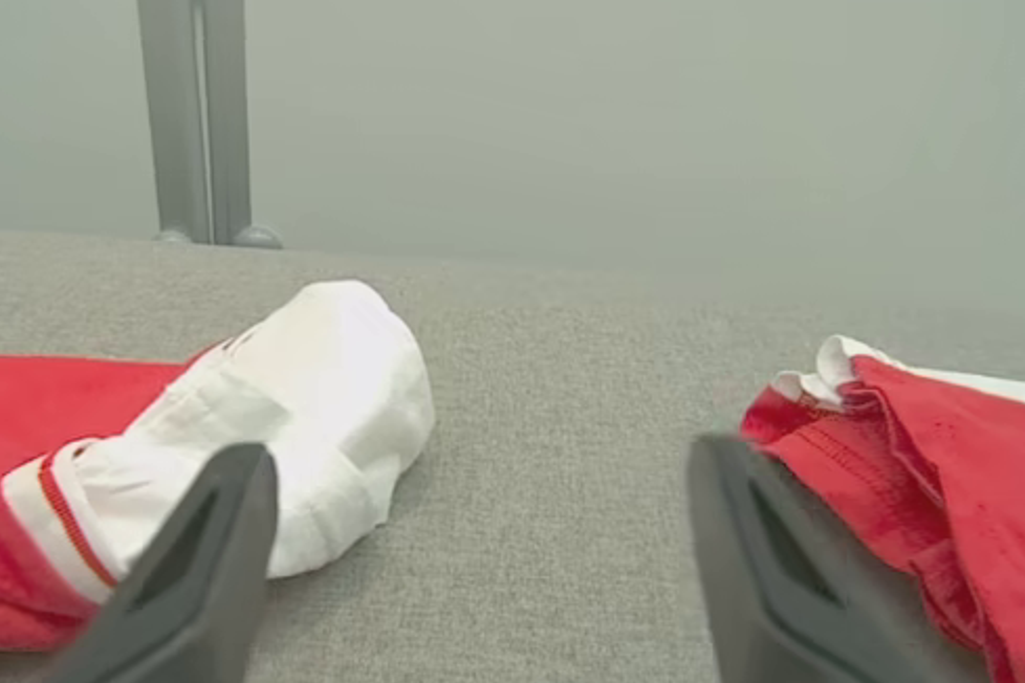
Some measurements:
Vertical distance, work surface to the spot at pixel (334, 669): 0 in
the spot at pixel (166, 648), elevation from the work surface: 6 in
